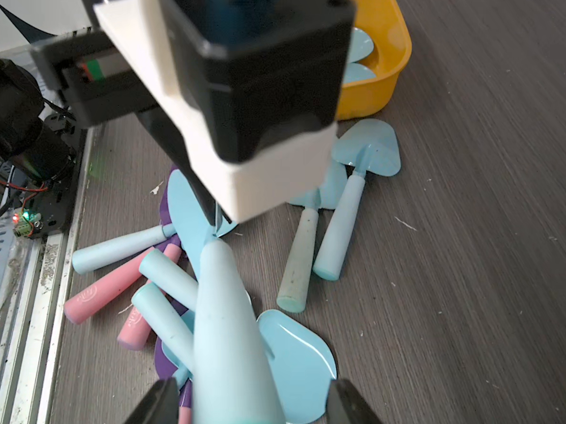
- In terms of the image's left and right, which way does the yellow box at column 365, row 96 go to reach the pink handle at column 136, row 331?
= left
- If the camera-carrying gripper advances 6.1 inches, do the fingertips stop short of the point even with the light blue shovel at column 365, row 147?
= Yes.
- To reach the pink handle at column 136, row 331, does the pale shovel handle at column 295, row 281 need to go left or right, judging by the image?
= left
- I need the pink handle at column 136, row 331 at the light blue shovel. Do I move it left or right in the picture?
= right
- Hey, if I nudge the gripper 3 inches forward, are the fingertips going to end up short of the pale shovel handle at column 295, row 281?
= Yes.
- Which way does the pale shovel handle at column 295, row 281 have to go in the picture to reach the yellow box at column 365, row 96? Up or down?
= up
